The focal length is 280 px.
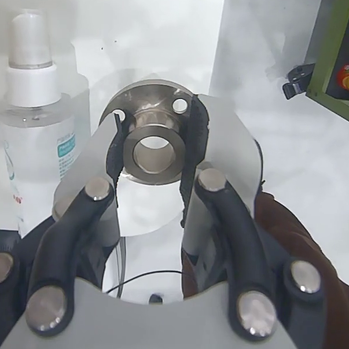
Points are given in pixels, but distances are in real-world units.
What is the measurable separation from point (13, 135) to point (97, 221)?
0.276 ft

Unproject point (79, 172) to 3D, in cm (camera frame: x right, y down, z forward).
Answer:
(-3.4, -0.1, 9.7)

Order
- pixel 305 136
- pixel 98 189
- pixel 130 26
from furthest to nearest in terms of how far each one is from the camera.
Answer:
pixel 305 136 > pixel 130 26 > pixel 98 189

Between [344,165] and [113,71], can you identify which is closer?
[113,71]

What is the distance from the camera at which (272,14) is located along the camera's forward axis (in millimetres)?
658

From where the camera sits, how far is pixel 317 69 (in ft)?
2.132

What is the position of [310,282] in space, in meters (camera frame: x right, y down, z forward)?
(0.033, 0.026, 0.073)

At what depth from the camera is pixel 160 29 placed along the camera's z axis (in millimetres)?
142

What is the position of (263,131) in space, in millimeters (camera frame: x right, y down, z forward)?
(266, -129, 848)

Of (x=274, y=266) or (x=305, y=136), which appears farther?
(x=305, y=136)

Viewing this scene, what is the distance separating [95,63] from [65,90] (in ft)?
0.083

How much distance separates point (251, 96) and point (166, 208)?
2.152ft

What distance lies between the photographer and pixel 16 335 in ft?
0.193

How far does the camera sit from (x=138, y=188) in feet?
0.659

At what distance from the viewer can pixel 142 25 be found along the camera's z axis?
13.9 cm

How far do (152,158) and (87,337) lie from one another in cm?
7.8

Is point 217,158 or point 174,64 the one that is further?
point 174,64

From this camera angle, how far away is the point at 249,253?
0.074m

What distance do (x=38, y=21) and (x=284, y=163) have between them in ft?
2.960

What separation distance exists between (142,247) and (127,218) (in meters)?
0.898

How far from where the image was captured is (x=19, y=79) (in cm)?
12.6

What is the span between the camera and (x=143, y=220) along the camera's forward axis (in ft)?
0.717

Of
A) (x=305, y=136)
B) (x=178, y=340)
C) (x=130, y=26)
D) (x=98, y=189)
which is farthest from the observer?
(x=305, y=136)
